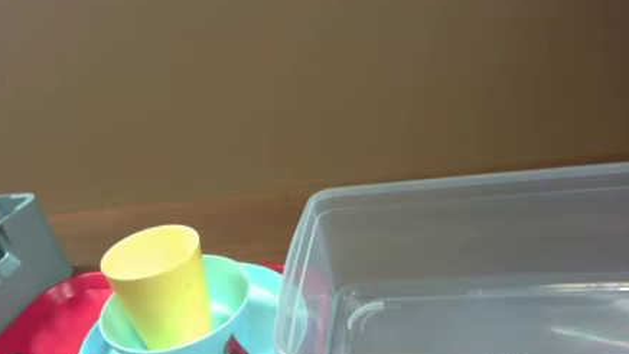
**Question:** Give the depth of the point at (507, 327) relative to the camera. Roughly is fine.
**Answer:** 350 mm

**Question:** Estimate the distance between the camera and the point at (280, 171). Roughly is fine.
**Answer:** 632 mm

**Question:** Give me the depth of the point at (445, 104). Roughly is fine.
**Answer:** 587 mm

**Question:** How far apart, point to point, are the point at (621, 137) and the point at (507, 327)? Roughly is fine.
**Answer:** 360 mm

